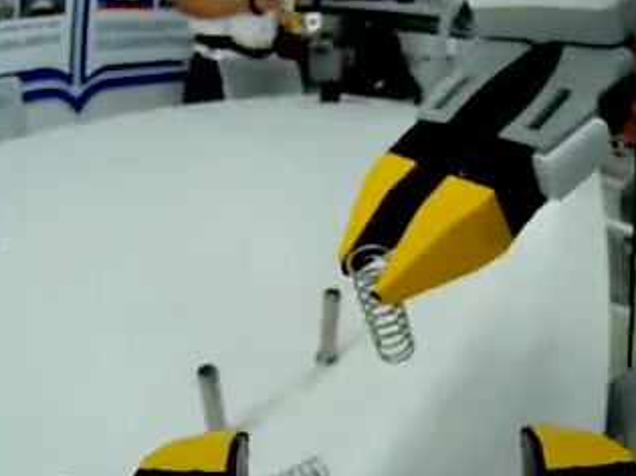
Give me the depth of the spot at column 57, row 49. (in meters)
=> Approximately 1.762 m.
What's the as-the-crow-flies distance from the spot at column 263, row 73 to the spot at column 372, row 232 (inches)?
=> Approximately 62.2 in.
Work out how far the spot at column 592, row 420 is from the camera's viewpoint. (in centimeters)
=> I'd estimate 24.5 cm.
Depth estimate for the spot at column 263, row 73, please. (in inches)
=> Roughly 62.2 in from the viewpoint.
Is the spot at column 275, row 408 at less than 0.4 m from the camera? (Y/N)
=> Y
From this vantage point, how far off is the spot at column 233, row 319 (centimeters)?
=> I'd say 34.0 cm.
